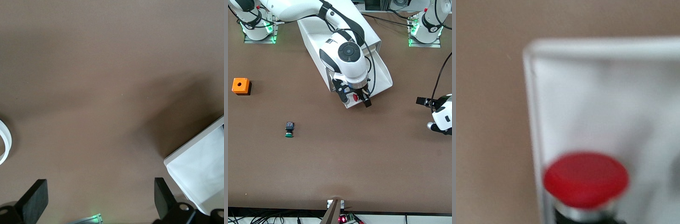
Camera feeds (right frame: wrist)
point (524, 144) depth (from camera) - 317 mm
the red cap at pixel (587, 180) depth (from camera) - 182 mm
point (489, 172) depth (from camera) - 329 mm
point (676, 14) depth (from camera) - 273 mm
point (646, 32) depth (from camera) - 279 mm
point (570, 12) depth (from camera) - 282 mm
